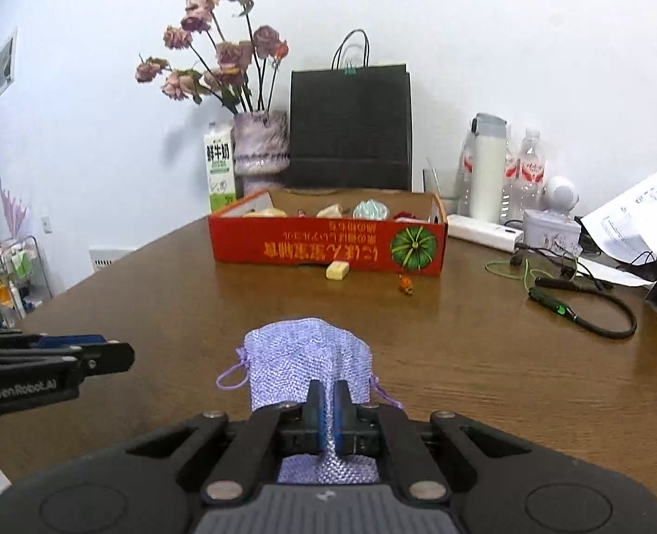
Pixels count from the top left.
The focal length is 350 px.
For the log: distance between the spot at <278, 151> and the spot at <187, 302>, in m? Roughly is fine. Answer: About 0.47 metres apart.
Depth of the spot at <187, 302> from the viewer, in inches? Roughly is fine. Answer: About 15 inches.
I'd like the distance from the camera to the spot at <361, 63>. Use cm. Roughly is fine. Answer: 70 centimetres from the camera.
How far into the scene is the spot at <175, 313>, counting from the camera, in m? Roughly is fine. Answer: About 0.36 metres from the camera.
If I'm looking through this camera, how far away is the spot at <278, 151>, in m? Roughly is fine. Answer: Around 0.74 metres.
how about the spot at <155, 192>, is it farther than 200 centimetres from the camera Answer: No
